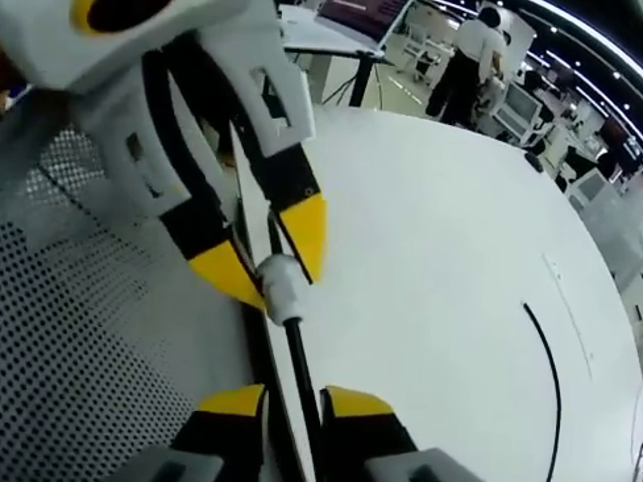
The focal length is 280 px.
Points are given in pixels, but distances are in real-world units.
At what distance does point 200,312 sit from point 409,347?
214mm

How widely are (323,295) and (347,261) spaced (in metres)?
0.055

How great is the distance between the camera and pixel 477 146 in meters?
0.683

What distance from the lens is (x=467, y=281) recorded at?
0.347 metres

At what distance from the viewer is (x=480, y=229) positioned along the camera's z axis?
43.0cm

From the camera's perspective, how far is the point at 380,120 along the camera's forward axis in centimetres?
58.7

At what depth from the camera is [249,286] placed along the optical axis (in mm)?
115

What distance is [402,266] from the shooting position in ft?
1.092

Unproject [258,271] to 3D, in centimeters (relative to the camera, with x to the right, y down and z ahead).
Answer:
(-2.7, 1.3, 11.9)

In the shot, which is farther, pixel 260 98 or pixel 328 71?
pixel 328 71

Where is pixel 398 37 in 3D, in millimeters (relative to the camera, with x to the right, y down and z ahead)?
(1437, -3668, 3873)

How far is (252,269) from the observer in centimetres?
11.8

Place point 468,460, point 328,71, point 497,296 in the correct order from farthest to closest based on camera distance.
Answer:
point 328,71
point 497,296
point 468,460

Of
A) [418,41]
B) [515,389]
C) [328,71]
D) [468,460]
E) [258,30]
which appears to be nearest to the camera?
[258,30]

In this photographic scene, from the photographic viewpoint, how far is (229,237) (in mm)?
103

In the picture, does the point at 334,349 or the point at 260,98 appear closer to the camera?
the point at 260,98

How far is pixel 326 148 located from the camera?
455mm

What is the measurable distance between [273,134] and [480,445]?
13.54 inches

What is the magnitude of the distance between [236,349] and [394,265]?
0.676 ft

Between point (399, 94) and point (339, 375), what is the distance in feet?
12.529

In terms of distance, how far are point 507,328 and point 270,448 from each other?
339mm

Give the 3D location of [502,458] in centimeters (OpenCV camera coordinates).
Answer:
(22.3, 24.5, 19.7)

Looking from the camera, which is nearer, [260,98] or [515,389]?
[260,98]
